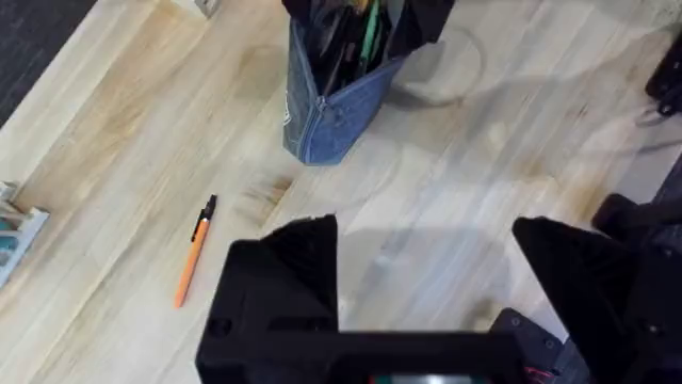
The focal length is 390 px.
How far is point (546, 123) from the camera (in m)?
0.462
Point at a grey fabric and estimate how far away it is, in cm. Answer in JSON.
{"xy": [327, 122], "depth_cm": 41.5}
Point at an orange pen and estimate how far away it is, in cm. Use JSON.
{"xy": [207, 212], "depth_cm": 49.0}
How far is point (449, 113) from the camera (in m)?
0.478
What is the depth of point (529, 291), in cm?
43.6
